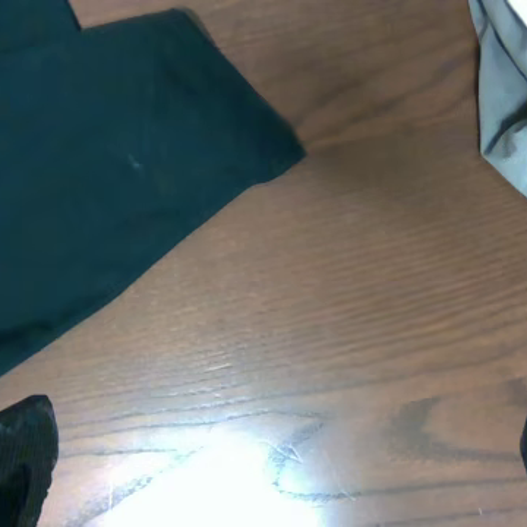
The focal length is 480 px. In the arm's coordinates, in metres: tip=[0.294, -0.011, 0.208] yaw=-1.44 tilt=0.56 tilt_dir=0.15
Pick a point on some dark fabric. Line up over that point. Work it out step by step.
Dark fabric: at (32, 161)
Where the gripper would land: (292, 358)
Gap right in the picture ≈ -0.180 m
Gap up in the picture ≈ 0.133 m
Picture right, in the arm's axes = (cos(yaw), sin(yaw)) = (cos(-1.44), sin(-1.44)) = (0.130, -0.991)
Picture up, in the arm's axes = (-sin(yaw), cos(yaw)) = (0.991, 0.130)
Move = gap right * picture right + gap up * picture up = -0.180 * (0.130, -0.991) + 0.133 * (0.991, 0.130) = (0.108, 0.196) m
Goal = tip + move = (0.294, -0.011) + (0.108, 0.196) = (0.402, 0.185) m
Distance to move = sqrt(0.108^2 + 0.196^2) = 0.224 m
Lined up to begin with (within 0.02 m)? 0.224 >= 0.02, so no
